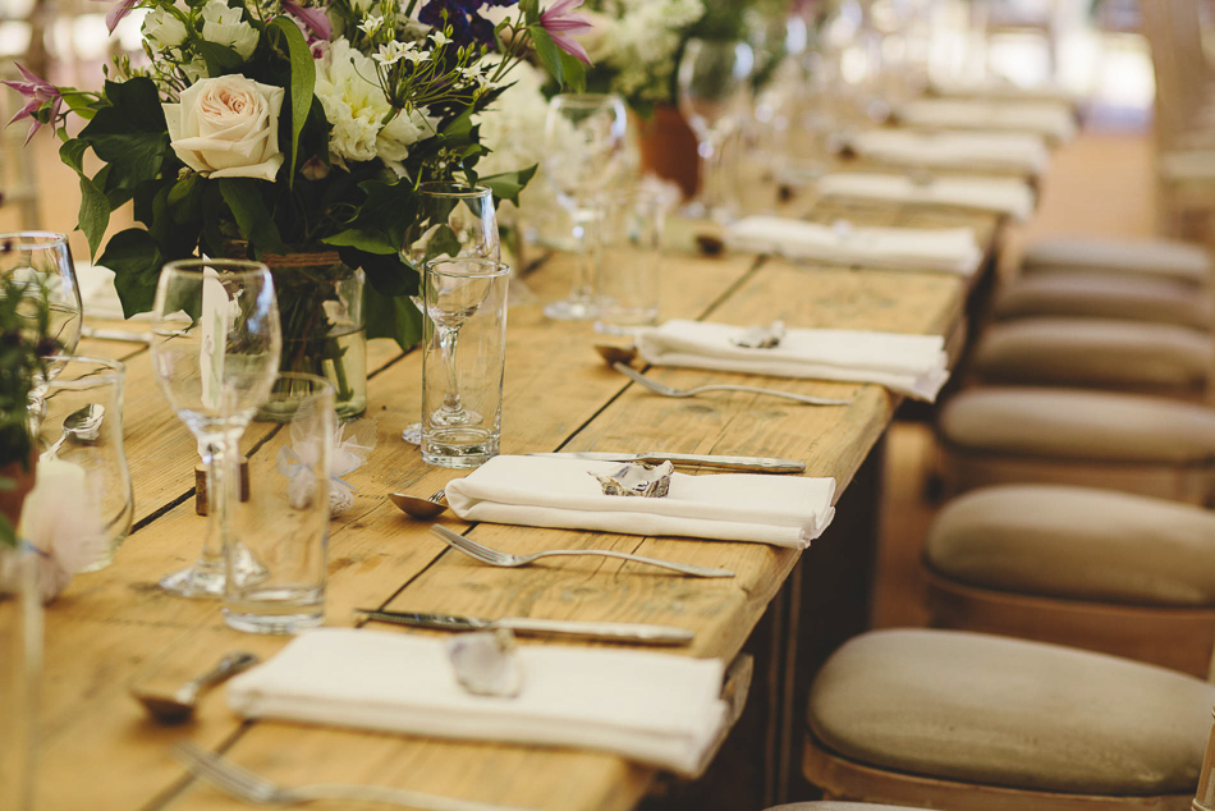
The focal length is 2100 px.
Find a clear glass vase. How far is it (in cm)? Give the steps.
Location: (321, 328)
Opposite edges: (310, 252), (339, 420)
Size in the image = √((339 - 310)² + (420 - 252)²) = 170 px
True size ≈ 11.6 cm
Depth = focal length × true size / size in the image = 2100 × 11.6 / 170 = 143.3 cm
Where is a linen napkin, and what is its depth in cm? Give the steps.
Location: (539, 713)
Opposite edges: (235, 678), (727, 713)
Size in the image = √((727 - 235)² + (713 - 678)²) = 493 px
True size ≈ 24.4 cm
Depth = focal length × true size / size in the image = 2100 × 24.4 / 493 = 103.9 cm
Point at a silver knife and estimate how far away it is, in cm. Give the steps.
Location: (533, 627)
Opposite edges: (354, 609), (692, 635)
Size in the image = √((692 - 354)² + (635 - 609)²) = 339 px
True size ≈ 18.2 cm
Depth = focal length × true size / size in the image = 2100 × 18.2 / 339 = 112.7 cm
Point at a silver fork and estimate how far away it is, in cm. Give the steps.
Location: (565, 553)
Opposite edges: (430, 530), (732, 573)
Size in the image = √((732 - 430)² + (573 - 530)²) = 305 px
True size ≈ 18.0 cm
Depth = focal length × true size / size in the image = 2100 × 18.0 / 305 = 123.9 cm
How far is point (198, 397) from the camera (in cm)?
116.0
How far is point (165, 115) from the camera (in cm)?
135.5
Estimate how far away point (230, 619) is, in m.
1.137
